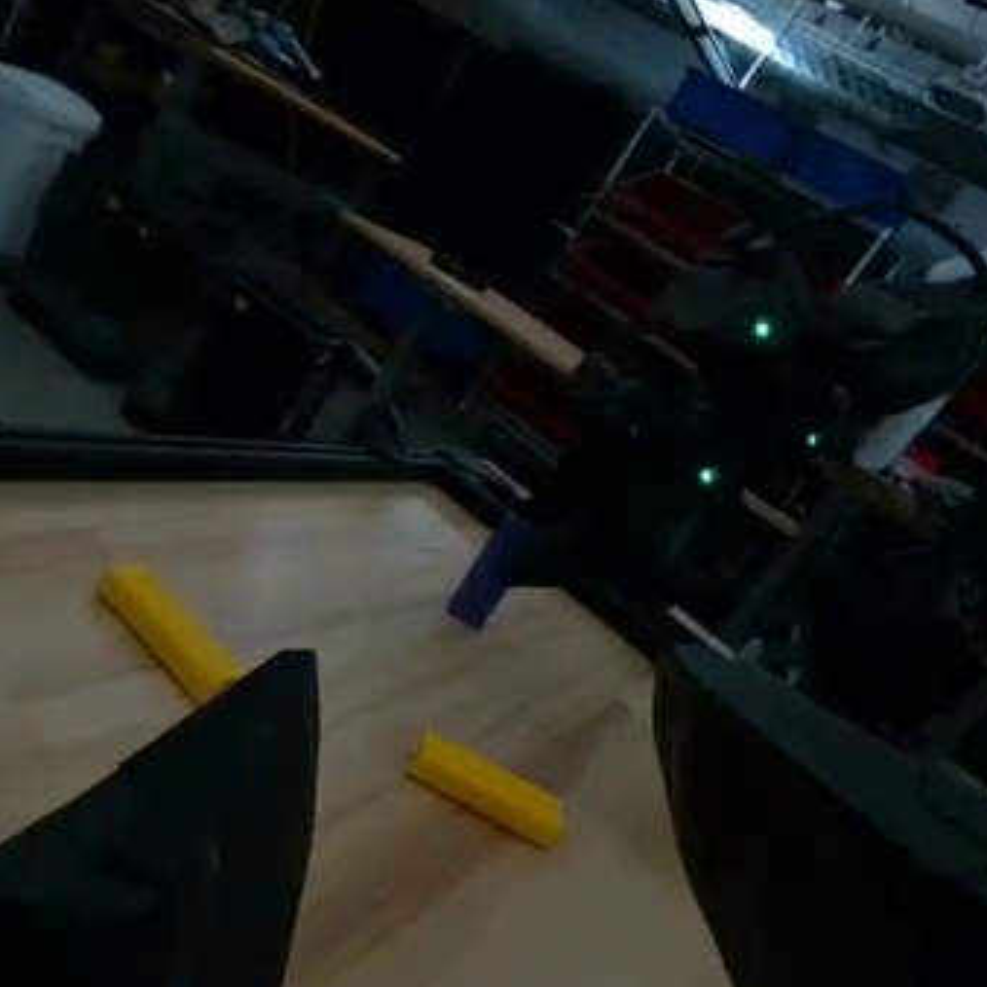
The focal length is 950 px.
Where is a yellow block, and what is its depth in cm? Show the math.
Pixel: (448, 766)
Edges: (417, 751), (561, 828)
Apparent span = sqrt((561 - 417)^2 + (828 - 751)^2) = 163 px
Actual span ≈ 7.6 cm
Depth = focal length * actual span / apparent span = 950 * 7.6 / 163 = 44.3 cm
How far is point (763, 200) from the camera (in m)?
3.812
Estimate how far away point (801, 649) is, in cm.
77.3
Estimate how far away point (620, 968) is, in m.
0.389
